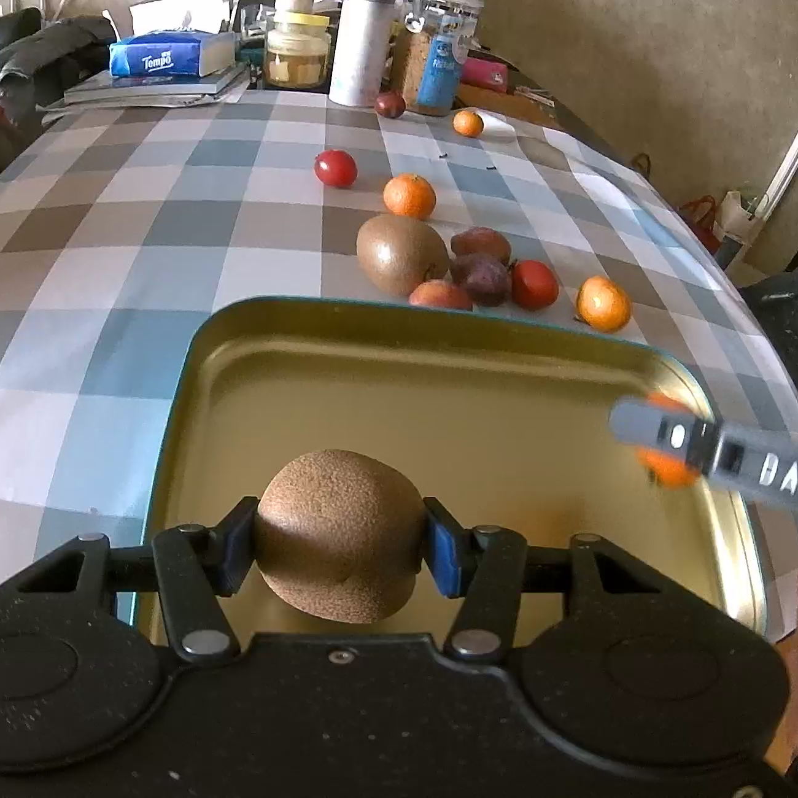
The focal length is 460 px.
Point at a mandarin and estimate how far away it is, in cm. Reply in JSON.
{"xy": [467, 123], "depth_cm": 48.4}
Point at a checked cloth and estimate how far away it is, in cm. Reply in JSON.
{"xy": [93, 245], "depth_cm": 28.9}
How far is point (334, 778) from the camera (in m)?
0.037
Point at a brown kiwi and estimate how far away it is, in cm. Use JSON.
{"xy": [339, 534], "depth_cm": 11.9}
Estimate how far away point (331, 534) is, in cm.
11.8
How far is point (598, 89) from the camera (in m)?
1.325
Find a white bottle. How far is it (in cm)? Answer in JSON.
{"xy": [361, 52], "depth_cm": 44.7}
